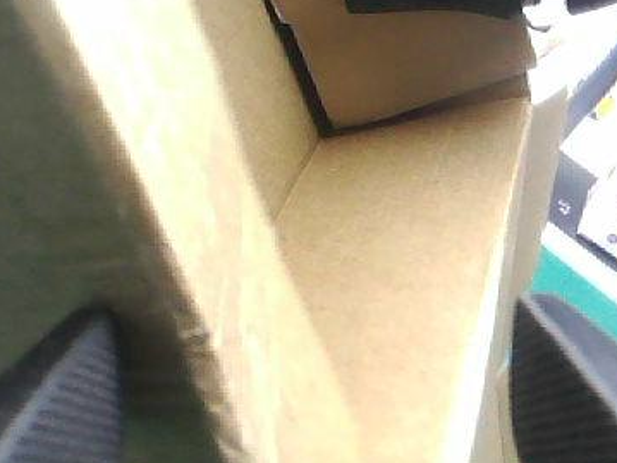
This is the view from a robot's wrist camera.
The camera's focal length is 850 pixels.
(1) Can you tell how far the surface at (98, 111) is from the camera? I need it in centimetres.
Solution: Around 10.5 centimeters
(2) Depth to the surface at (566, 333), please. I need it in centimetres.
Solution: Around 10.4 centimeters
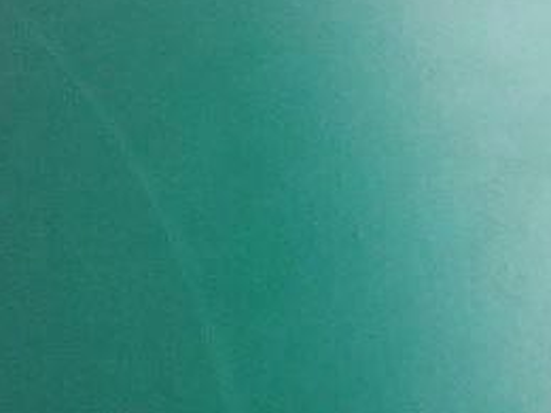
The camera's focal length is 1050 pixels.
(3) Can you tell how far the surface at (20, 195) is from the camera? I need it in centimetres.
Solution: Around 53.9 centimeters
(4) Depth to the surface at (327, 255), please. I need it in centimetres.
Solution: Around 46.7 centimeters
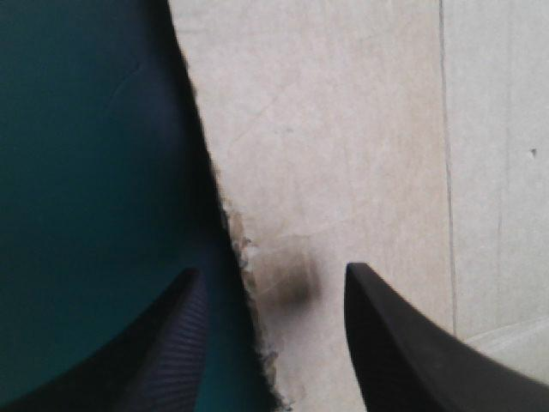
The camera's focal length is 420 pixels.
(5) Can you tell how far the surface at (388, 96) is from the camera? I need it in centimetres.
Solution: Around 14.9 centimeters
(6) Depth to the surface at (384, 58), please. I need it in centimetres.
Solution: Around 14.4 centimeters
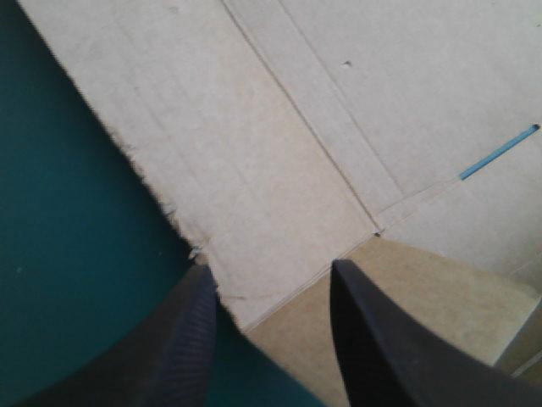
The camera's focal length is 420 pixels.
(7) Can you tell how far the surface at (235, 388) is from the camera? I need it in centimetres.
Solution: Around 22.6 centimeters
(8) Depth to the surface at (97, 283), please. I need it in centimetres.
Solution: Around 22.9 centimeters
